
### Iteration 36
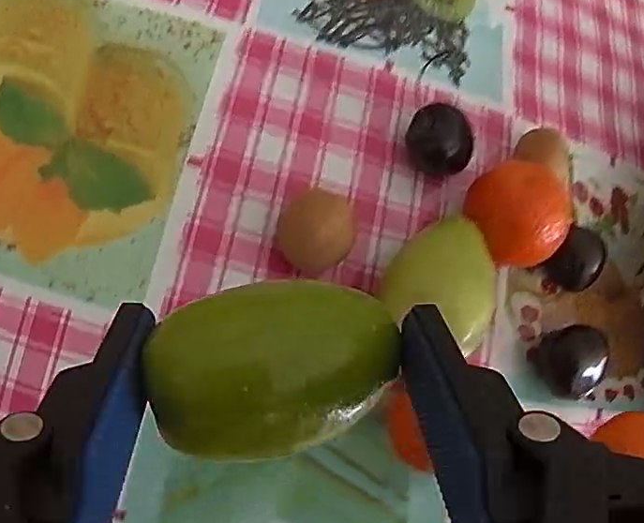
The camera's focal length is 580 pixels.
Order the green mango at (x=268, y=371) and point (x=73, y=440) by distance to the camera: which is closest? Point (x=73, y=440).

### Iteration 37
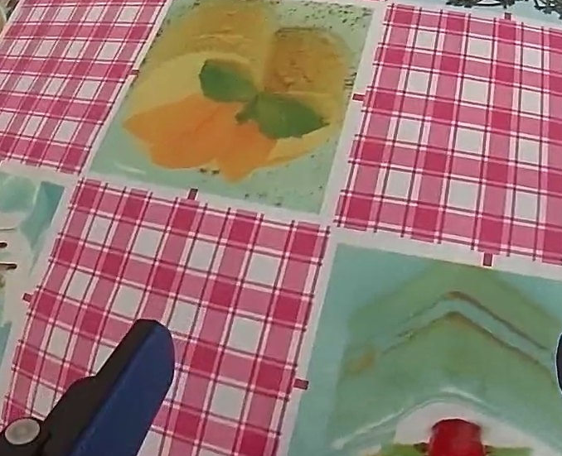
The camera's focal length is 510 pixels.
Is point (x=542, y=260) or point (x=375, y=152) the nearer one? Point (x=542, y=260).
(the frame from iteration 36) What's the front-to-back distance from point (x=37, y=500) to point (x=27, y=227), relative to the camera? About 0.108 m.
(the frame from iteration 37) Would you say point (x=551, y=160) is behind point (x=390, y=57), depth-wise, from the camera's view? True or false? False.
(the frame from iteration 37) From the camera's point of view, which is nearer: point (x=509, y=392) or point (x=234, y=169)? Point (x=509, y=392).
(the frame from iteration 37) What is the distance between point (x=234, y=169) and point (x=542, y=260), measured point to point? About 0.132 m.
